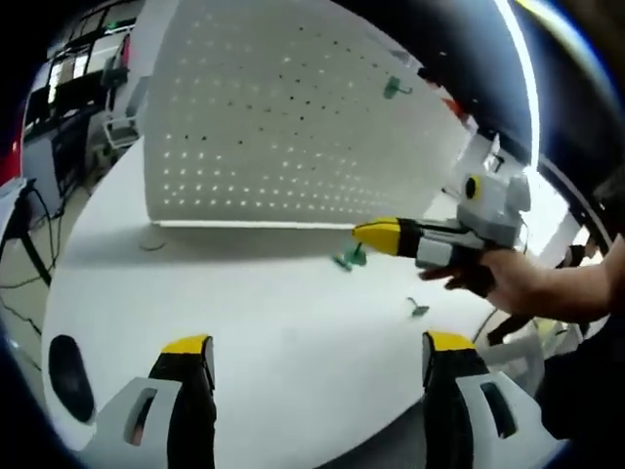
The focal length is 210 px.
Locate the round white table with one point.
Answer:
(244,321)

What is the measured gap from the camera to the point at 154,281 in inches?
8.30

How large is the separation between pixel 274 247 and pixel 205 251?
11.8 centimetres

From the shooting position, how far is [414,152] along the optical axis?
1.302 feet

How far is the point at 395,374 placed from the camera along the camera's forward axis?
0.777ft

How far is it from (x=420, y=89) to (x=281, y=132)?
0.919 ft

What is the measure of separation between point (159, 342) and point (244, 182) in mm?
254

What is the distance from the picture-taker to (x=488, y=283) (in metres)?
0.177

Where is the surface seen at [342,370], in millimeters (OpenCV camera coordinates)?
(33, 167, 224)

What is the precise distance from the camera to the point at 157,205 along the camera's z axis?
0.252m

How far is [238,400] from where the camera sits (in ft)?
0.511

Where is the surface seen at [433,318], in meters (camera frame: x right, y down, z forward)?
(0.240, 0.162, 0.355)

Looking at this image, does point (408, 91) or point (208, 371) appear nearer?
point (208, 371)

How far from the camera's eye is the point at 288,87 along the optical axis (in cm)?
22.0

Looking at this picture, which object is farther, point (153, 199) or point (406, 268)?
point (406, 268)

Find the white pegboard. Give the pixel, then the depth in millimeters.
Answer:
(294, 117), 257 millimeters

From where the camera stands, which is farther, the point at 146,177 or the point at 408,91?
the point at 408,91

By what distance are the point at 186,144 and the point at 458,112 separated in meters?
5.090

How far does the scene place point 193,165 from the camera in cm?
24.2
